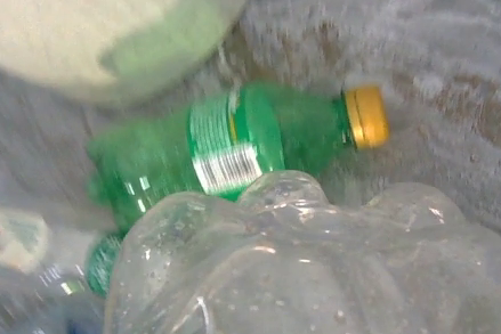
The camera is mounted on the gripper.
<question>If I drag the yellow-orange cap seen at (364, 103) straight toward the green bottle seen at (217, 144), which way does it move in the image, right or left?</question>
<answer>Left</answer>
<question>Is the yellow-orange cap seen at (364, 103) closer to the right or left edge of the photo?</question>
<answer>Right</answer>
